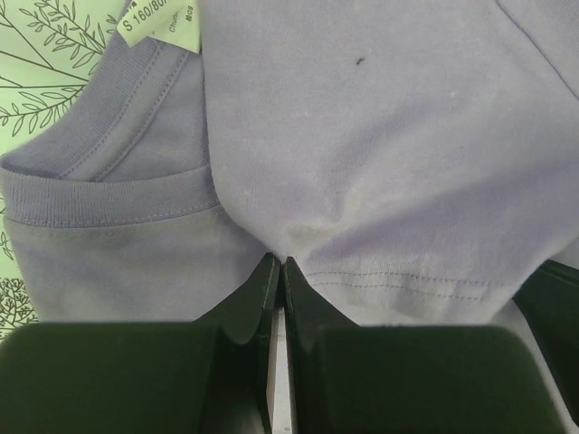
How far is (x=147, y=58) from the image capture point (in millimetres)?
131

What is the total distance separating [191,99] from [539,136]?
0.156 metres

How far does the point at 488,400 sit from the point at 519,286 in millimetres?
177

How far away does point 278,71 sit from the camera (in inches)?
5.39

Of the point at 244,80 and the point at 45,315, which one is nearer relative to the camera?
the point at 244,80

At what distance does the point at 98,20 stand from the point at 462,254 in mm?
187

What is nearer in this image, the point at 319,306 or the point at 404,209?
the point at 319,306

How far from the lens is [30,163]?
13.8 centimetres

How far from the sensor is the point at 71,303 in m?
0.157

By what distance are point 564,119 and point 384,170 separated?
8.7 cm

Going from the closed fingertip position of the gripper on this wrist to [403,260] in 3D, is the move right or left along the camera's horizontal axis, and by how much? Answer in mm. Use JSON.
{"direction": "right", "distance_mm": 60}

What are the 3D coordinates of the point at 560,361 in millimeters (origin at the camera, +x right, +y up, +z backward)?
(127, -64, -160)

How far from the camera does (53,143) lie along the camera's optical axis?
0.451 feet

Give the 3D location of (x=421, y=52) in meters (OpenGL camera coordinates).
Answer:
(0.057, 0.068, -0.143)

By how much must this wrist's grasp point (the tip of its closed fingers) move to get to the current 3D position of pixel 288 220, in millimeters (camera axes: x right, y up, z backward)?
(4, 18, -7)

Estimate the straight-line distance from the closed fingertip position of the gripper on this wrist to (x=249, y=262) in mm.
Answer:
23

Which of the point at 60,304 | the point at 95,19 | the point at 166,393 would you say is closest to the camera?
the point at 166,393

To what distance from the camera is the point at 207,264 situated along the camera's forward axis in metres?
0.162

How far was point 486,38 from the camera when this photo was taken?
14.5 cm

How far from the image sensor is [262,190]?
0.149 metres

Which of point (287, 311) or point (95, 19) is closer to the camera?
point (287, 311)

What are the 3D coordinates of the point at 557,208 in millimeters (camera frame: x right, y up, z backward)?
(134, 6, -171)

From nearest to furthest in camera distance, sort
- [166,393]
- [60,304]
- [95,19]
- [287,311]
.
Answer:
[166,393], [287,311], [95,19], [60,304]

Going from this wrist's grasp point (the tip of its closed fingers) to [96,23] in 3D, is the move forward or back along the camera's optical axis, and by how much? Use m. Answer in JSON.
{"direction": "back", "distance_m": 0.022}

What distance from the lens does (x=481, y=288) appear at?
0.591 ft

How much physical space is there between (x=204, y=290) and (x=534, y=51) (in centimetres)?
17.9

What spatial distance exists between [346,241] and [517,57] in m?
0.107
